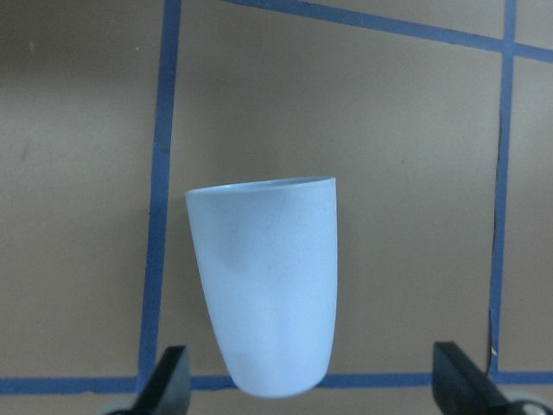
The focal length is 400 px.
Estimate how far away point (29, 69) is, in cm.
22.5
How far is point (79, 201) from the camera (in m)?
0.230
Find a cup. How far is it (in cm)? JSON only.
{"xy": [263, 235], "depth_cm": 18.3}
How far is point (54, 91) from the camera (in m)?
0.228
